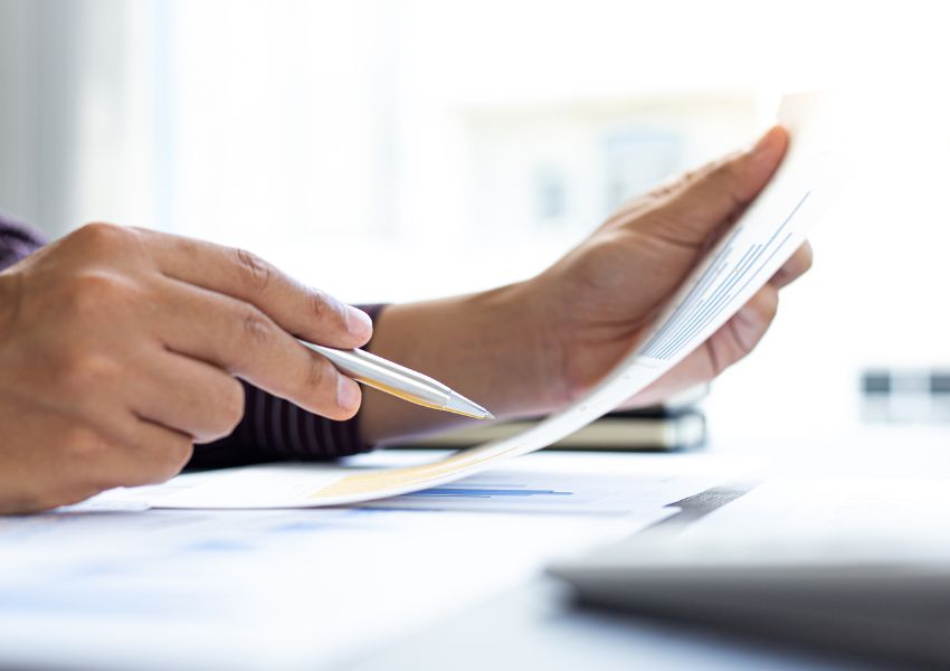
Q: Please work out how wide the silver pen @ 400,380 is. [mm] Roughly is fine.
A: 9
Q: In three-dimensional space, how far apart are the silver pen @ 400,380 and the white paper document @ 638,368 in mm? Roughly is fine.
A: 96
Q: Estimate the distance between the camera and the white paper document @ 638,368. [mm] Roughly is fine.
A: 567
